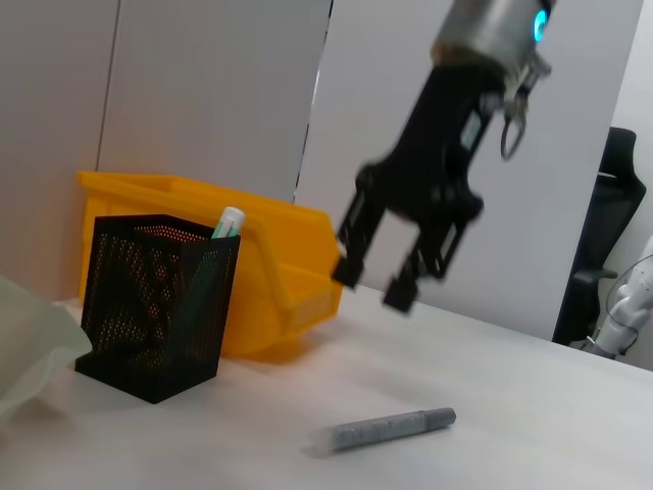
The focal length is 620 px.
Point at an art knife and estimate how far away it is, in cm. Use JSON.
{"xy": [383, 431], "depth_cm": 41.5}
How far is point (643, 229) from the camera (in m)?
2.48
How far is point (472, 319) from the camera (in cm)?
83.6
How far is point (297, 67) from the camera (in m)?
0.85
